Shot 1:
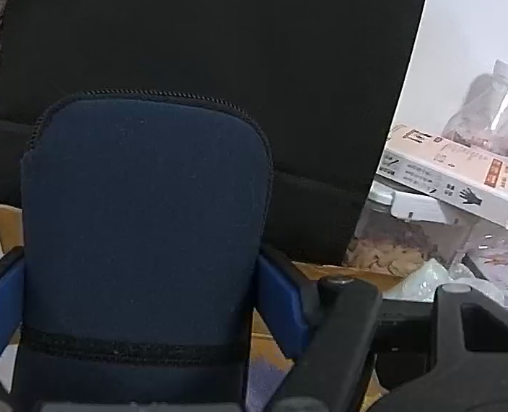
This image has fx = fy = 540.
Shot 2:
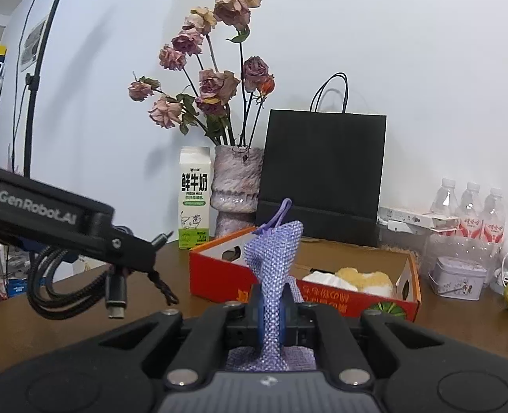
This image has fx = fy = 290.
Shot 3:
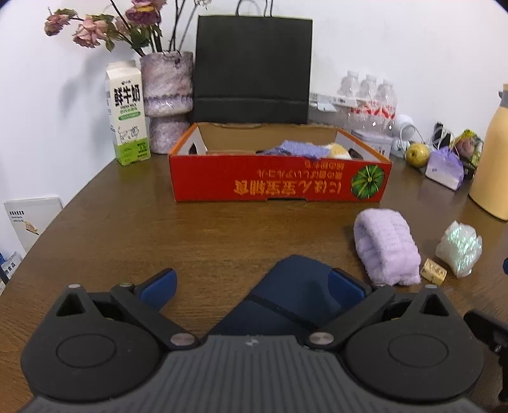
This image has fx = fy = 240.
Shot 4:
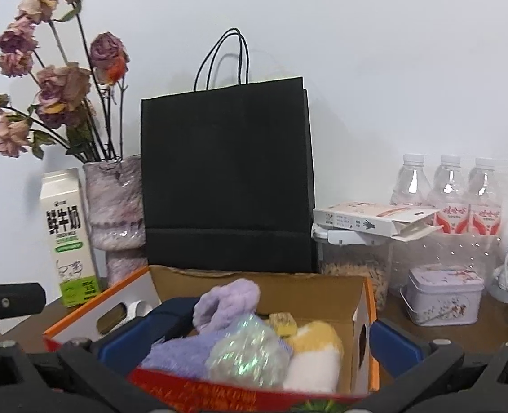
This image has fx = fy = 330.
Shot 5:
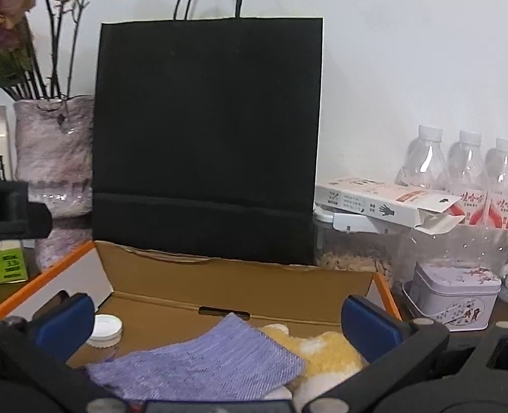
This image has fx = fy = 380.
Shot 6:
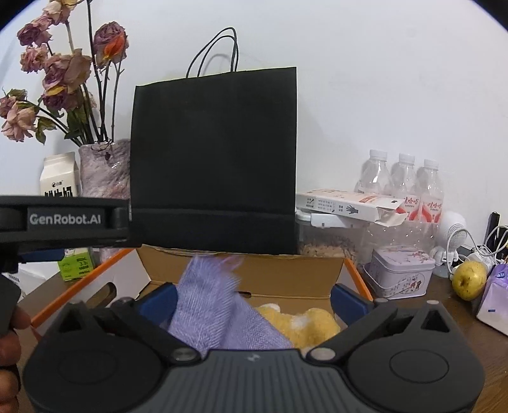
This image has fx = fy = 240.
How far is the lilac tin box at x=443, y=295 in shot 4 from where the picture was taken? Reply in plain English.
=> I'd estimate 37.0 cm.
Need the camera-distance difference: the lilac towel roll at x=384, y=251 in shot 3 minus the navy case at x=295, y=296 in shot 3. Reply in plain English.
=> The lilac towel roll at x=384, y=251 in shot 3 is farther by 2.5 cm.
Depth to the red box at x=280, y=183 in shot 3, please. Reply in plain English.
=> 31.4 cm from the camera.
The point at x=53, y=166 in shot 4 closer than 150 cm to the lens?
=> Yep
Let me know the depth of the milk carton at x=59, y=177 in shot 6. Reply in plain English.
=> It's 28.9 cm away.
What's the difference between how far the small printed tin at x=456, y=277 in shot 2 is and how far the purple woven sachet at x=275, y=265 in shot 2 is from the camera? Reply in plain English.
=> That's about 30.9 cm.
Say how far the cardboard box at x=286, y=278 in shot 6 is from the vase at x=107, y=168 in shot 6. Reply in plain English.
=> About 32.1 cm apart.
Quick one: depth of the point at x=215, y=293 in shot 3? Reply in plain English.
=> It's roughly 19.5 cm from the lens.
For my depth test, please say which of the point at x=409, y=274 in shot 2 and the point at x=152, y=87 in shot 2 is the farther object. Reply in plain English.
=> The point at x=152, y=87 in shot 2 is further away.
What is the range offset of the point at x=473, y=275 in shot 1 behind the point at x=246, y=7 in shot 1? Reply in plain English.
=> 14.5 cm behind.
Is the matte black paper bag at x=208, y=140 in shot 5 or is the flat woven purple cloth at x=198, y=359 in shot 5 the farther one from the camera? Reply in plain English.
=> Farther: the matte black paper bag
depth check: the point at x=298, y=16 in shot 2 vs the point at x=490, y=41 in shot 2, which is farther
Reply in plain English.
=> The farther one is the point at x=298, y=16 in shot 2.
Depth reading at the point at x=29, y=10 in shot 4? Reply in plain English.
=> About 35.6 cm from the camera.
